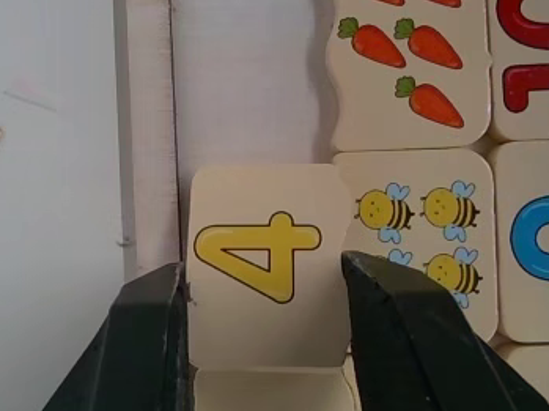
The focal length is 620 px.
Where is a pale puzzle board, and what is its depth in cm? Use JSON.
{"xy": [148, 90], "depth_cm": 11.7}
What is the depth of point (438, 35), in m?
0.111
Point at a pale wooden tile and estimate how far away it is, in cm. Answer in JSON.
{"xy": [263, 282], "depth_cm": 10.0}
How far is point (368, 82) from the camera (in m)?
0.112
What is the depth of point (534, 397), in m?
0.064
